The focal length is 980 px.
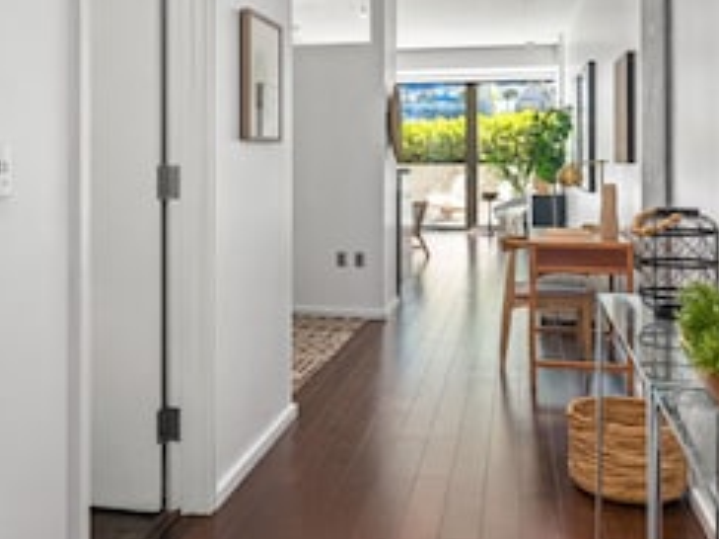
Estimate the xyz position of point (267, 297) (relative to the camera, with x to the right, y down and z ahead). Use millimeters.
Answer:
(-378, 107, 3962)

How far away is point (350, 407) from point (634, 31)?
89.3 inches

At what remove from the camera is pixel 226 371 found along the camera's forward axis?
134 inches

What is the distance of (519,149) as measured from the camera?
942cm

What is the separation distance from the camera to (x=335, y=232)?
7208 mm

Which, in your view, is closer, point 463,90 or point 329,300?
point 329,300

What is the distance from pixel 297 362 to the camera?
18.2 feet

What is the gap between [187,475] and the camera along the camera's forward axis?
325 cm

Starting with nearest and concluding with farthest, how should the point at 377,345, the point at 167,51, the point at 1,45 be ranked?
the point at 1,45, the point at 167,51, the point at 377,345

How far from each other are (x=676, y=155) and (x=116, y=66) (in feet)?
7.27

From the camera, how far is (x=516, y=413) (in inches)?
181

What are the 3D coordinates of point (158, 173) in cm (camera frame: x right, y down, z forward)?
(-66, -32, 315)

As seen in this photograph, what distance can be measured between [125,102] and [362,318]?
411 cm

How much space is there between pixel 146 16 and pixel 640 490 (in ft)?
7.30

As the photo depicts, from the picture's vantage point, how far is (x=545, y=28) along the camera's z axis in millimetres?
11198

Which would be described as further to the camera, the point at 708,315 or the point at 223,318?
the point at 223,318

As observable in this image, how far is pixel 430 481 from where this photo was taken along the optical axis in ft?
12.0

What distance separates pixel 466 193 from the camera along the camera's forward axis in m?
14.4

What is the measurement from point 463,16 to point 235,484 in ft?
25.3

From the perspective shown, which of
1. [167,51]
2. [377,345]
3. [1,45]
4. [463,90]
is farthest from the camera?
[463,90]

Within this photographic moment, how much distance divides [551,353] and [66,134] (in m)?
4.25

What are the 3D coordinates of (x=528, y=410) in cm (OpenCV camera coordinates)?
(75, 62, 464)
